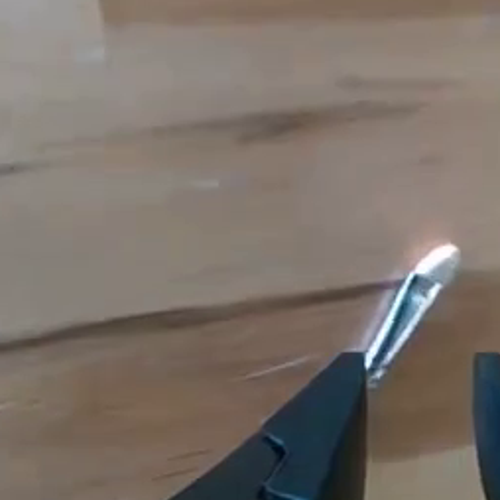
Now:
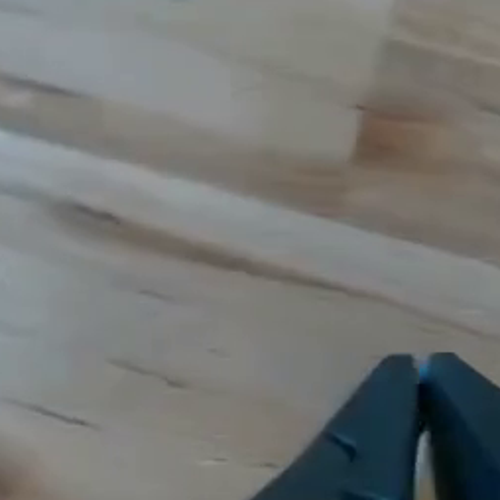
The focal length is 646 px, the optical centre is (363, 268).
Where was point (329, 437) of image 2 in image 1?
on the gripper
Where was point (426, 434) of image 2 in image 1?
on the gripper
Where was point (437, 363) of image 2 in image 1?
on the gripper
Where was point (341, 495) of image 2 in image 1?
on the gripper
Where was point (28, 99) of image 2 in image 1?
out of view
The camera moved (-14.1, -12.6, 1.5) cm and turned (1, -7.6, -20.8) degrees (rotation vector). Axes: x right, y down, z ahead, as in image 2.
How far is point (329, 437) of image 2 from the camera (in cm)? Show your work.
Match in image 1: it moves with the camera, so can't triangulate
Depth ≈ 7.4 cm
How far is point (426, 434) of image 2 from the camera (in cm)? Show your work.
Match in image 1: it moves with the camera, so can't triangulate
Depth ≈ 9.4 cm
